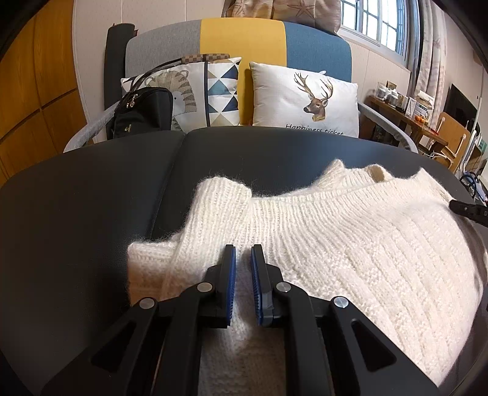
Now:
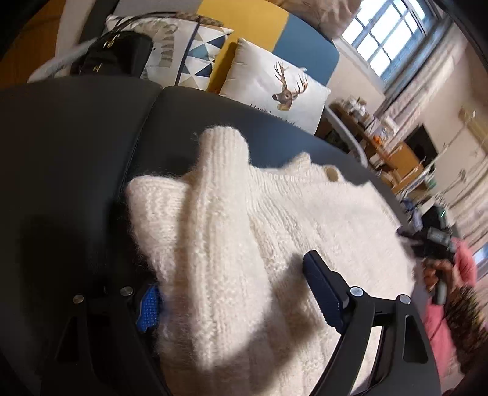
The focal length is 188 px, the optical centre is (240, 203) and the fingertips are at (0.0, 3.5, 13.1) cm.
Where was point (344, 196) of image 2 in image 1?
[393, 195]
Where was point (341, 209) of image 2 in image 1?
[388, 213]
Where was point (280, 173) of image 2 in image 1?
[309, 192]
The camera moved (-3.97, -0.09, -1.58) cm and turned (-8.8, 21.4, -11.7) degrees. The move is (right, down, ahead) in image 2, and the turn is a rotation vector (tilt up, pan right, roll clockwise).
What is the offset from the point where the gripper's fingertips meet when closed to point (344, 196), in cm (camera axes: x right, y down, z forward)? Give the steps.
In image 1: (393, 195)
Lens distortion: too large to triangulate
Estimated depth ≈ 23.5 cm
Right of the camera ≈ 14.7 cm
Down from the camera ≈ -0.9 cm
Offset = (right, down, depth) - fingertips = (14.7, -0.9, 23.5) - (0.0, 3.5, 13.1) = (14.7, -4.4, 10.4) cm
Between the fingers? no
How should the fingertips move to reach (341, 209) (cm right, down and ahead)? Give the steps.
In image 1: (388, 213)
Lens distortion: too large to triangulate
Estimated depth ≈ 20.7 cm
Right of the camera ≈ 12.5 cm
Down from the camera ≈ 0.8 cm
Offset = (right, down, depth) - fingertips = (12.5, 0.8, 20.7) - (0.0, 3.5, 13.1) = (12.5, -2.7, 7.6) cm
Between the fingers? no
